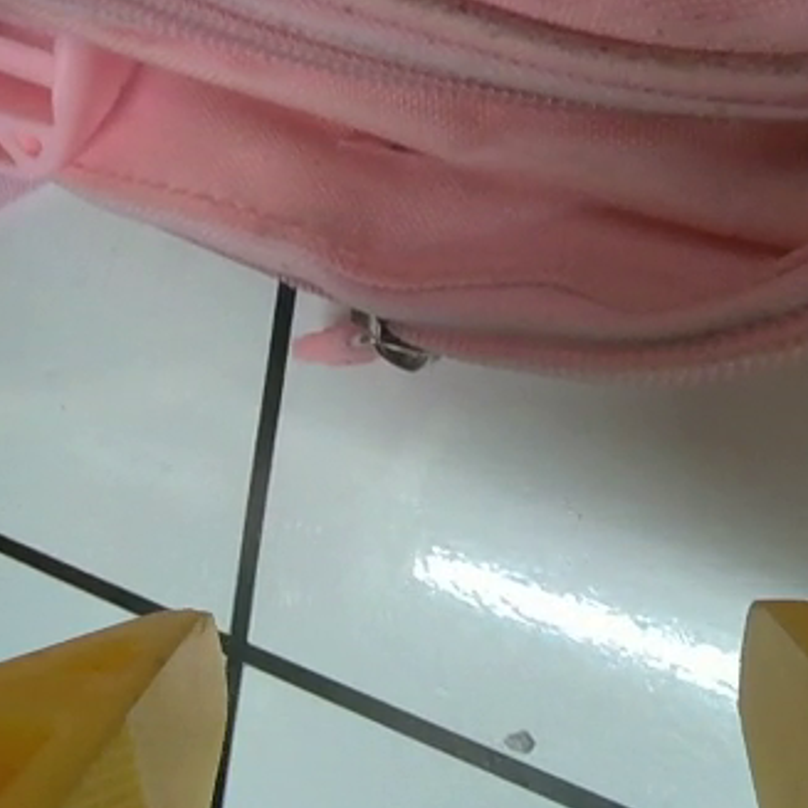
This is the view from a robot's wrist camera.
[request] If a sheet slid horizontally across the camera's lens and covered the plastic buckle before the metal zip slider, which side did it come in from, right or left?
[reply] left
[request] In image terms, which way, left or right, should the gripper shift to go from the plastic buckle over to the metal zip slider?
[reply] right
